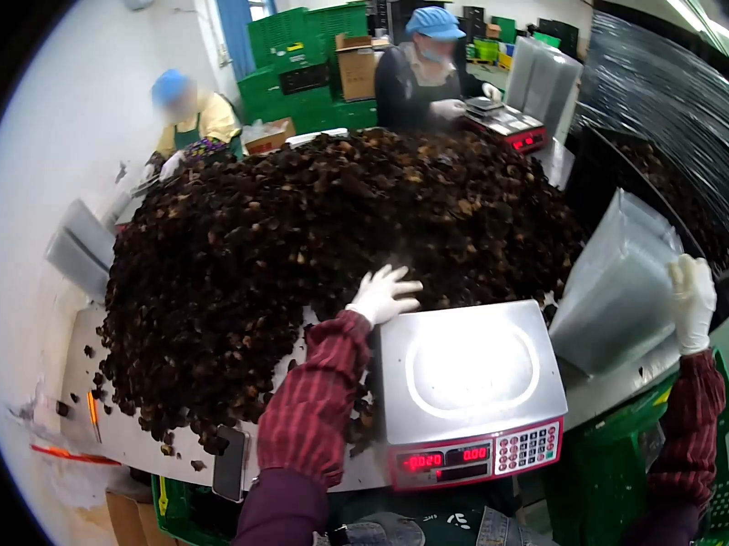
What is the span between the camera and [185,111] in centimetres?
108.1

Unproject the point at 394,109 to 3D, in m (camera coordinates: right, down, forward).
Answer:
(0.112, -0.719, 1.069)

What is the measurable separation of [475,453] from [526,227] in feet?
1.640

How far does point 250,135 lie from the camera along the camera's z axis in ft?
6.606

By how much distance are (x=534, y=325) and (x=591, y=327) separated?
0.109 metres

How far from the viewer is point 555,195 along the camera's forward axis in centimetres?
63.7

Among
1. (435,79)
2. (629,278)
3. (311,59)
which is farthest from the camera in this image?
(311,59)

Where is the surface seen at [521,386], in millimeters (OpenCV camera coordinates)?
(242, 177, 361)

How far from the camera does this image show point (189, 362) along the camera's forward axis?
21.16 inches

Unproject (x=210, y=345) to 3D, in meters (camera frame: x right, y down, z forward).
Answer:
(-0.353, 0.157, 0.550)

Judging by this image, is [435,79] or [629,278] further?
[435,79]

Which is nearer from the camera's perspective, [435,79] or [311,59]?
[435,79]

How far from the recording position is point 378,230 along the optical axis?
0.592m

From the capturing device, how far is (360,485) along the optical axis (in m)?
0.406

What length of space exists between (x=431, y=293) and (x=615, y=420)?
0.532 m

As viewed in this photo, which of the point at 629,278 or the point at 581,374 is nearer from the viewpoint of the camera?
the point at 629,278

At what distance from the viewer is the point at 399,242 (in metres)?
0.569

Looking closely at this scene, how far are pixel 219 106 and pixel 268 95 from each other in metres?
1.241

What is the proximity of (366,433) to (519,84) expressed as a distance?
142.0 centimetres

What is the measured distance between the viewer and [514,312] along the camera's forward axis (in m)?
0.441

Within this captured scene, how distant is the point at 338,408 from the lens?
32.7cm

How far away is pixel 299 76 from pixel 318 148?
1997mm

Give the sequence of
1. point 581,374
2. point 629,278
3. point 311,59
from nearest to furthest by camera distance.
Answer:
point 629,278 < point 581,374 < point 311,59
